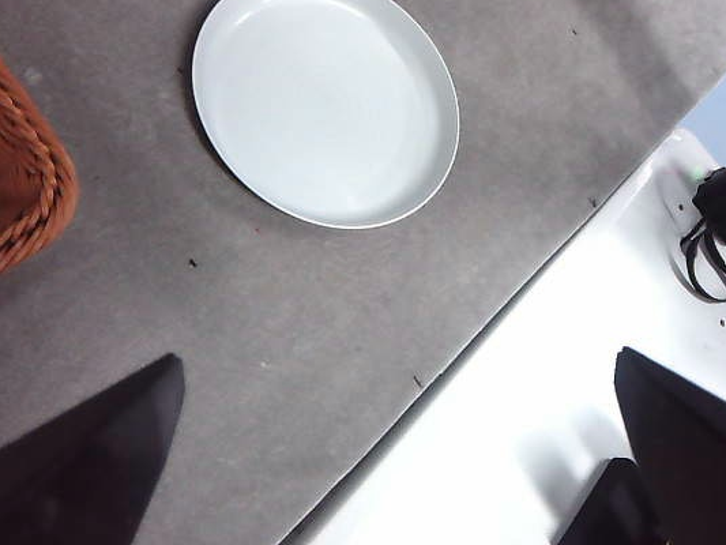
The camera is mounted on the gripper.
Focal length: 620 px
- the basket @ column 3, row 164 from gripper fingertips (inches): 10.4
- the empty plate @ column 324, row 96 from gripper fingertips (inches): 12.9
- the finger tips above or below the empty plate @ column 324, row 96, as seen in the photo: below
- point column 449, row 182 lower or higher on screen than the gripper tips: higher
